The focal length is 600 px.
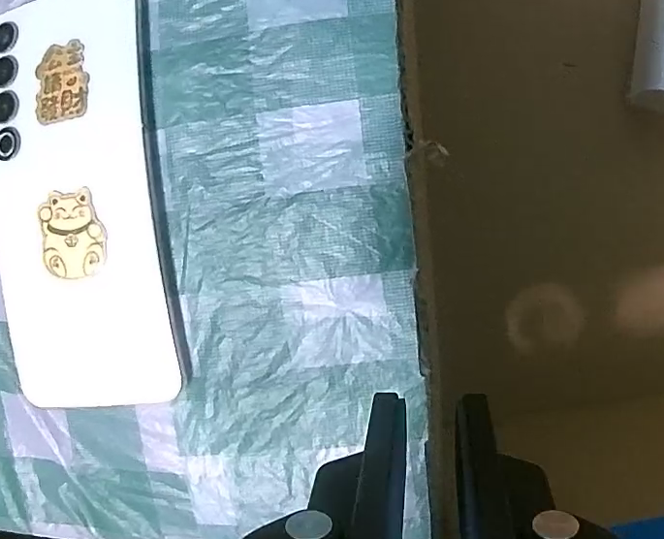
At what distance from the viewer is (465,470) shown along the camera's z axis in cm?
9.4

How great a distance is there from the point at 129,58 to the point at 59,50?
0.106 ft

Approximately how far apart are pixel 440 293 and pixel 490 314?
0.060ft

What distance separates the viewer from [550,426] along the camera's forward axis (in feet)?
0.594

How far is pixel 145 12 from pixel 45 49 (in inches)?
1.71

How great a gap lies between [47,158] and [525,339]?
0.186m

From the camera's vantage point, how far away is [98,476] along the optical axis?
219mm

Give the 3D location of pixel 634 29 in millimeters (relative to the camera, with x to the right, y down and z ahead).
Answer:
(104, -85, 178)

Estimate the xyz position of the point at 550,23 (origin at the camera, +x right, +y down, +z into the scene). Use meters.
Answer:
(0.073, -0.085, 0.181)

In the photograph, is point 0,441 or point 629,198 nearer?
point 629,198

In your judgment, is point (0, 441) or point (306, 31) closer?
point (306, 31)

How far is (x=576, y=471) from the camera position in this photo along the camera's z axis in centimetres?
14.7

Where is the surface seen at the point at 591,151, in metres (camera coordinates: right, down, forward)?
(0.087, -0.040, 0.184)

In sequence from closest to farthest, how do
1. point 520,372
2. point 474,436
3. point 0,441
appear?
point 474,436
point 520,372
point 0,441

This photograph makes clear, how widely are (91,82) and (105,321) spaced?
3.41 inches

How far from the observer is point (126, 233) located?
0.667 ft

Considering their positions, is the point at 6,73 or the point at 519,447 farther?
the point at 6,73

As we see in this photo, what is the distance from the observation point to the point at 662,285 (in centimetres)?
18.5

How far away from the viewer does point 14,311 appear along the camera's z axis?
21.2 cm

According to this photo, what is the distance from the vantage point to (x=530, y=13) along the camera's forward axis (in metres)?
0.182

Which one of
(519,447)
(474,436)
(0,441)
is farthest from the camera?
(0,441)

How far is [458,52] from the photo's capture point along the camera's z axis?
186 millimetres

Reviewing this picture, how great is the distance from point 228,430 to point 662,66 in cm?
19.3
